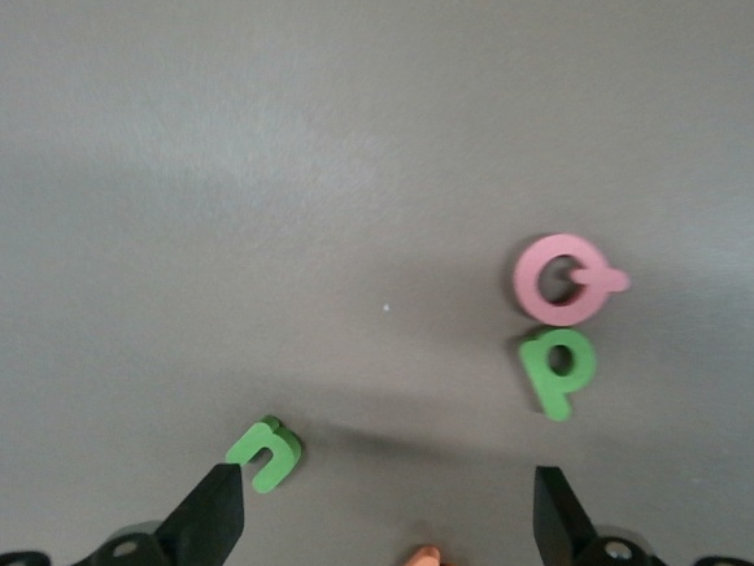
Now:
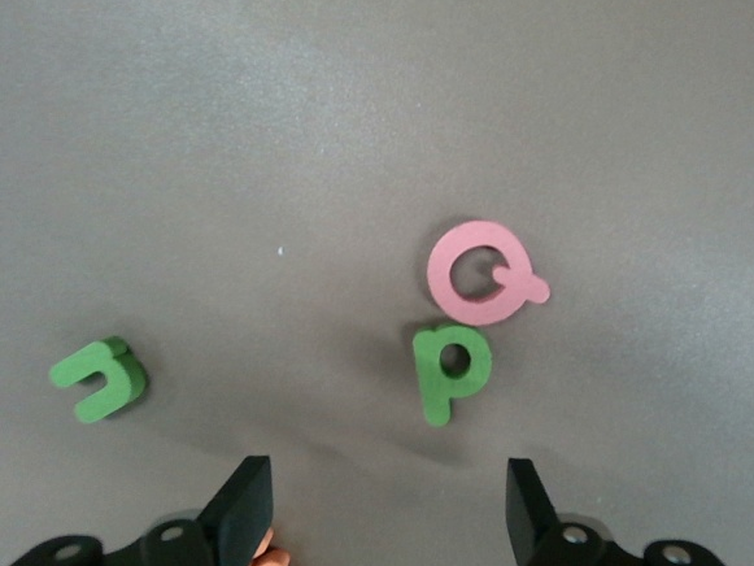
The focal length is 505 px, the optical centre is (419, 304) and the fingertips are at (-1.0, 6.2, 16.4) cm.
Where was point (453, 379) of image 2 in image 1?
[563, 376]
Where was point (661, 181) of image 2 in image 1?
[696, 156]
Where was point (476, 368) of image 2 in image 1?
[582, 361]
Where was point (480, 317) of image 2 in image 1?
[573, 317]
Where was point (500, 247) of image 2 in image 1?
[574, 253]
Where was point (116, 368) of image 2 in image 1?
[277, 440]
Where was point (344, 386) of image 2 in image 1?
[468, 406]
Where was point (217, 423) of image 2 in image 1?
[368, 468]
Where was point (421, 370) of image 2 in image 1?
[532, 376]
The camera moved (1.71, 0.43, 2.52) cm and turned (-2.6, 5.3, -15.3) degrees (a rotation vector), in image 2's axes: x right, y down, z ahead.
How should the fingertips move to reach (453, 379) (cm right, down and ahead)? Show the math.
Same point in image 1: (563, 376)
Lens distortion: small
Without the rotation = (563, 376) rotated by (2.6, -5.3, 15.3) degrees = (493, 380)
Shift in x = 493 - 453 = 40 px
Pixels from centre = 493 - 419 = 74 px
Depth = (focal length * move right - pixels from centre * move ahead) / shift = (505 * 1.71 - 74 * 2.52) / 40 = (863.55 - 186.48) / 40 = 677.07 / 40 = 16.9 cm
Right of the camera = (x - centre x) * depth / focal length = (453 - 419) * 16.9 / 505 = 1.1 cm
Down from the camera = (y - centre y) * depth / focal length = (379 - 304) * 16.9 / 505 = 2.5 cm
From the fingertips = (right, down, depth) - fingertips = (1.1, 2.5, 16.9) - (-1.0, 6.2, 16.4) = (2.1, -3.7, 0.5) cm
Would the fingertips close on that exact spot? no
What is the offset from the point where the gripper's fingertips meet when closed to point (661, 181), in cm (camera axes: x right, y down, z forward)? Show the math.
Same point in image 1: (696, 156)
Lens distortion: small
Without the rotation = (696, 156) rotated by (2.6, -5.3, 15.3) degrees = (672, 209)
Shift in y = 209 - 181 = 28 px
Pixels from centre = 209 - 304 = -95 px
Depth = (focal length * move down - pixels from centre * move ahead) / shift = (505 * 0.43 - (-95) * 2.52) / 28 = (217.15 - (-239.4)) / 28 = 456.55 / 28 = 16.3 cm
Right of the camera = (x - centre x) * depth / focal length = (661 - 419) * 16.3 / 505 = 7.8 cm
Down from the camera = (y - centre y) * depth / focal length = (181 - 304) * 16.3 / 505 = -4.0 cm
From the fingertips = (right, down, depth) - fingertips = (7.8, -4.0, 16.3) - (-1.0, 6.2, 16.4) = (8.8, -10.2, -0.1) cm
Would the fingertips close on that exact spot? no
